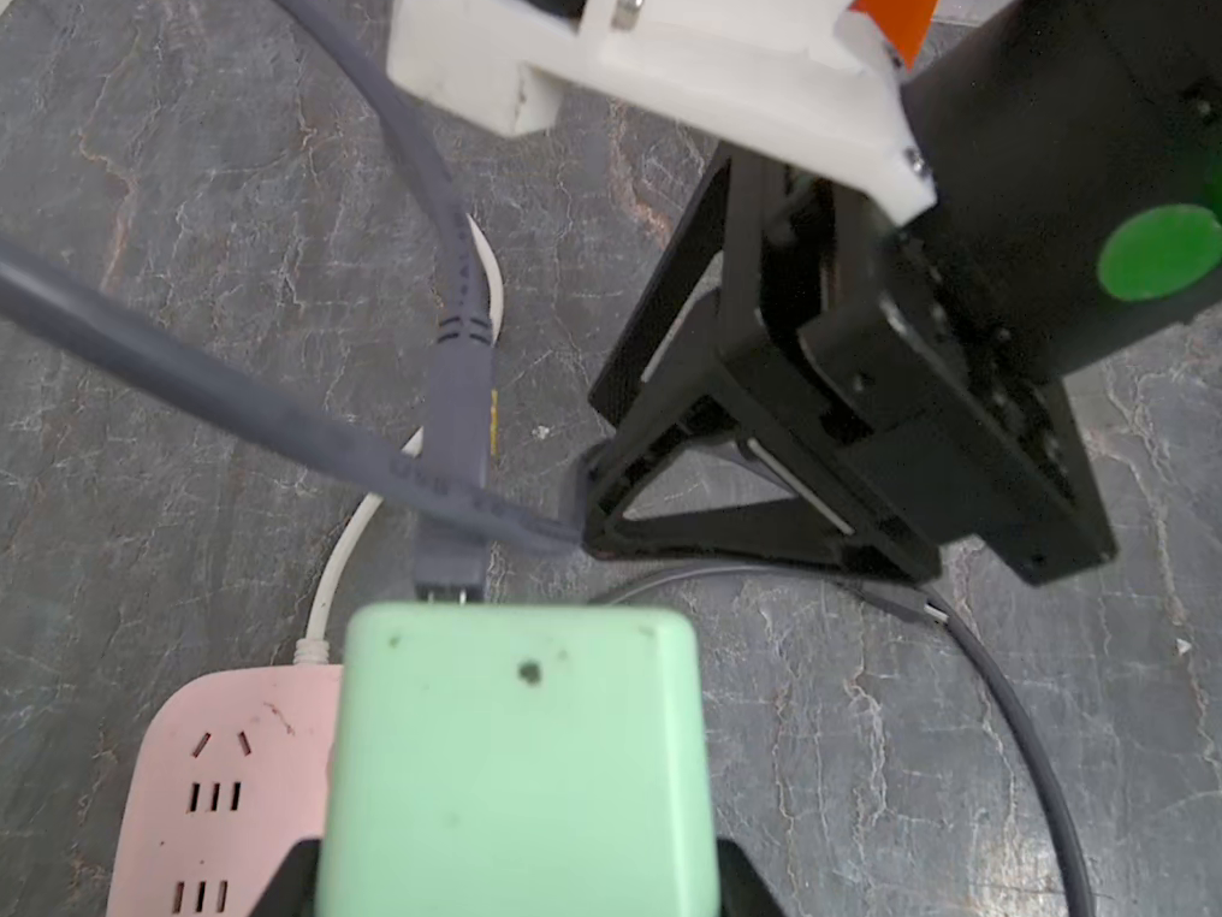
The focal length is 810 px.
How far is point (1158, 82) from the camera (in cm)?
11.1
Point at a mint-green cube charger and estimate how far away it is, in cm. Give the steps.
Position in the image: (518, 833)
Opposite edges: (320, 864), (715, 864)
Span in pixels = 715 − 320 = 395 px
Real span ≈ 3.7 cm
Distance from the camera = focal length × real span ÷ span in pixels = 810 × 3.7 ÷ 395 = 7.6 cm
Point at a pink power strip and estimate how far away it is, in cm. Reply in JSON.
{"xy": [230, 782], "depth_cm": 24.4}
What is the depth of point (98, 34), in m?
0.478
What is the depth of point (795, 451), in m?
0.141
